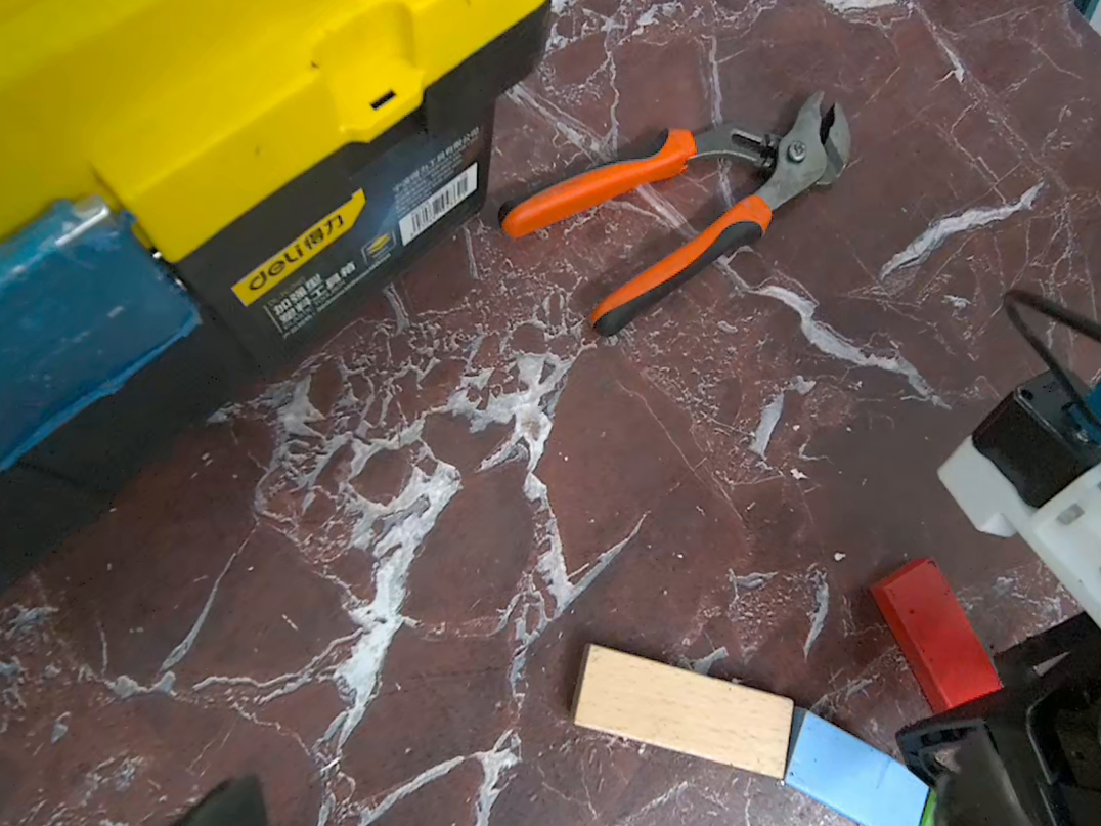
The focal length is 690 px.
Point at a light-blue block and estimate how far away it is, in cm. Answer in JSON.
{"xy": [845, 774], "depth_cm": 28.6}
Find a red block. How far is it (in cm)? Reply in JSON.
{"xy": [927, 620], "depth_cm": 31.0}
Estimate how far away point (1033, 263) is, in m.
0.393
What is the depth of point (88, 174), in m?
0.151
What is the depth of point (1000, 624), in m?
0.331
